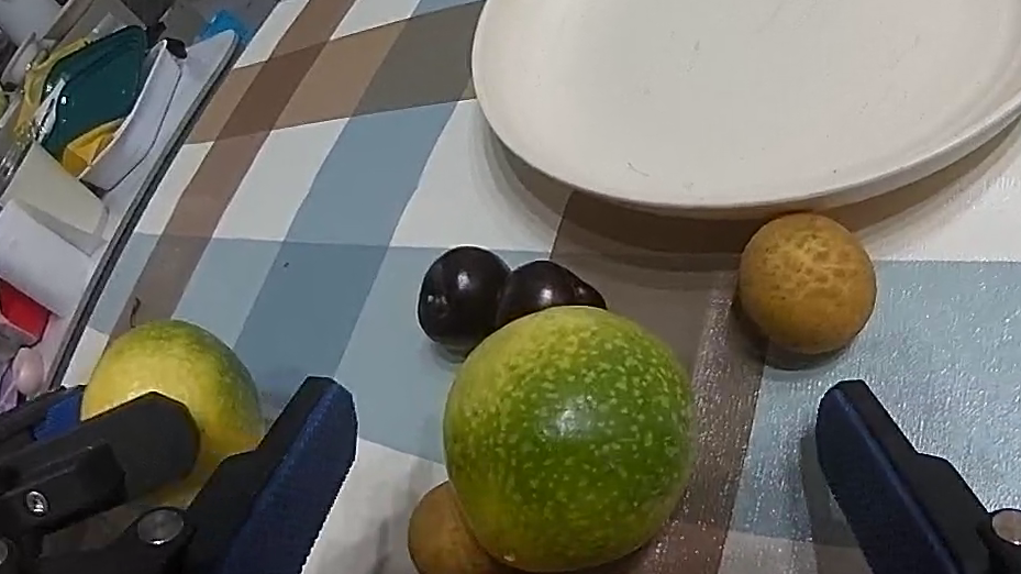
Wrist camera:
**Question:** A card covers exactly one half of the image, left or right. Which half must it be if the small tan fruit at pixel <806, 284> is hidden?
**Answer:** Right

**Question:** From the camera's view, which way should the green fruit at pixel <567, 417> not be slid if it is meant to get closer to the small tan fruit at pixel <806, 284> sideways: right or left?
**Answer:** Left

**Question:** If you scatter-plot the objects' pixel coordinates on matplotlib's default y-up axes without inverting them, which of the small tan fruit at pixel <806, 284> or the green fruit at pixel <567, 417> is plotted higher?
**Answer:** The green fruit

